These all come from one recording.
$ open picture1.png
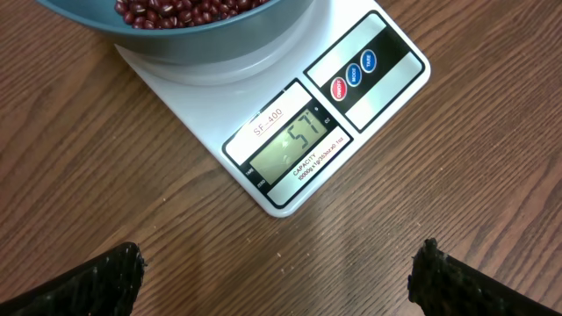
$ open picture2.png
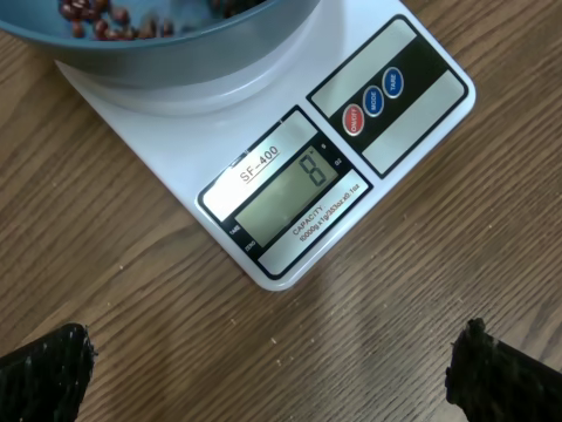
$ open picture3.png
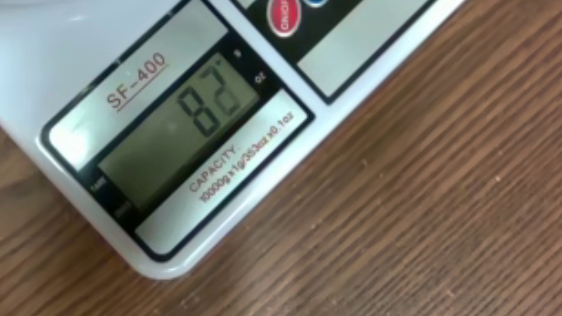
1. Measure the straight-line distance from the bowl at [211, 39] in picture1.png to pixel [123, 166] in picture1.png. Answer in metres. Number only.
0.128
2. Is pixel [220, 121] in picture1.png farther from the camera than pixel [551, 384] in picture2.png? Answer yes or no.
yes
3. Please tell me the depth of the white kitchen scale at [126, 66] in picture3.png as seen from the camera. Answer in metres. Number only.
0.176
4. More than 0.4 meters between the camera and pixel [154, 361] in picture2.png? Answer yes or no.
no
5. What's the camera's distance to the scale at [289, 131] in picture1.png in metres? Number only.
0.183
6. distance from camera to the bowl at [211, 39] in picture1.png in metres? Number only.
0.117
